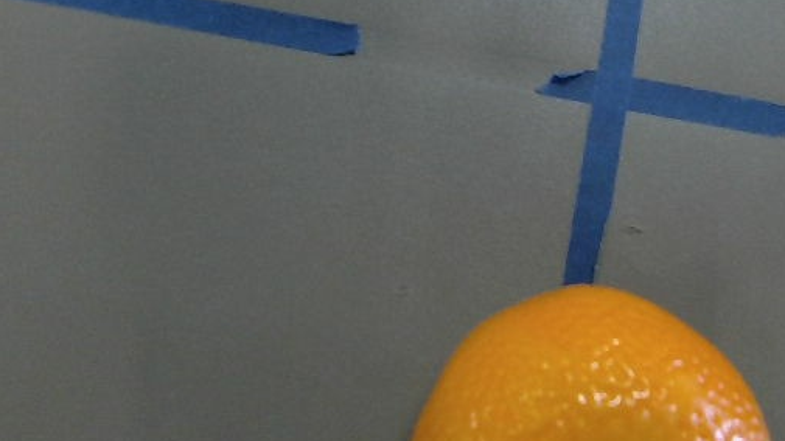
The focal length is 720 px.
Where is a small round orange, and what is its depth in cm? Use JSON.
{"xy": [582, 395], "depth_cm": 13.3}
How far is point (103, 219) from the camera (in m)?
0.189
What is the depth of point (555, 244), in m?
0.193
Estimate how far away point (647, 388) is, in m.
0.134
